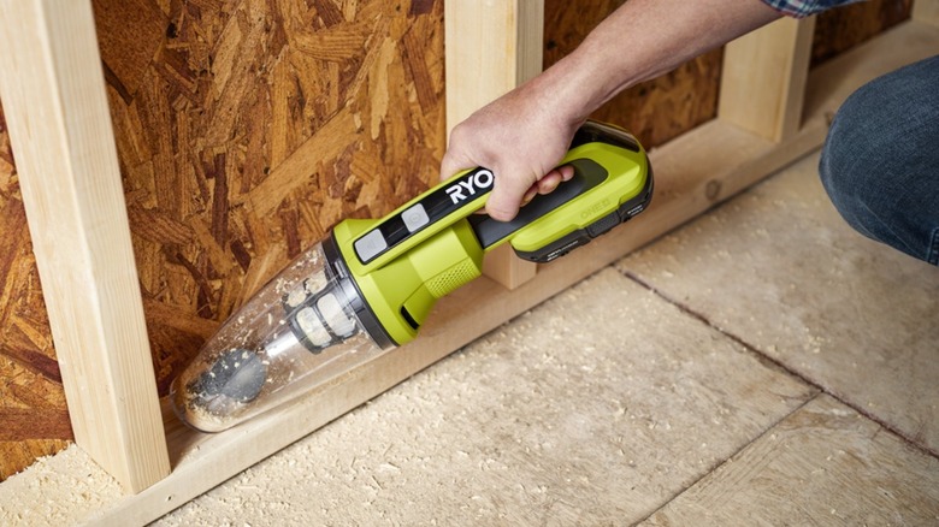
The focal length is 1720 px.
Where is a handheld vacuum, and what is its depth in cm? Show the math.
Pixel: (399, 277)
Edge pixels: (171, 396), (644, 151)
Apparent span = sqrt((644 - 171)**2 + (396 - 151)**2) = 533 px
Physical span ~ 41.2 cm
Distance from the camera = focal length * physical span / apparent span = 1720 * 41.2 / 533 = 133.0 cm
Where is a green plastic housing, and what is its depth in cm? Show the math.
Pixel: (464, 253)
Edge pixels: (360, 291), (647, 166)
Apparent span = sqrt((647 - 360)**2 + (291 - 166)**2) = 313 px
Physical span ~ 23.9 cm
Distance from the camera = focal length * physical span / apparent span = 1720 * 23.9 / 313 = 131.3 cm
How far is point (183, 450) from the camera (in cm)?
136.4
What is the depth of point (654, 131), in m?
1.702
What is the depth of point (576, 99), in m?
1.212
